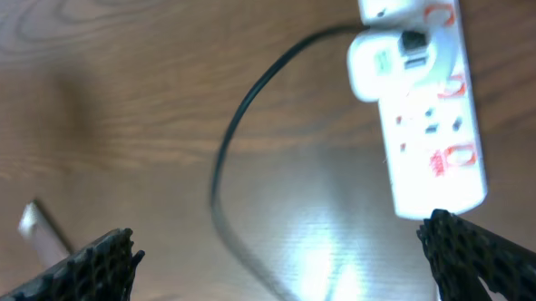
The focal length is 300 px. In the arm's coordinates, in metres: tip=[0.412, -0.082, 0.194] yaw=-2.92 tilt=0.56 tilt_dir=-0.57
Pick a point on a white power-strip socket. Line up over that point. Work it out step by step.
White power-strip socket: at (407, 1)
Where the gripper would land: (354, 165)
Error right in the image ≈ 0.043 m
Error up in the image ≈ 0.134 m
Image right, in the arm's axes = (cos(yaw), sin(yaw)) = (cos(-2.92), sin(-2.92)) = (-0.976, -0.220)
Image up, in the arm's axes = (-sin(yaw), cos(yaw)) = (0.220, -0.976)
Move = error right * image right + error up * image up = 0.043 * (-0.976, -0.220) + 0.134 * (0.220, -0.976) = (-0.012, -0.140) m
Target = tip + move = (0.412, -0.082) + (-0.012, -0.140) = (0.400, -0.222) m
Length of the move = sqrt((-0.012)^2 + (-0.140)^2) = 0.141 m
Already lined up (within 0.02 m)? 0.141 >= 0.02, so no
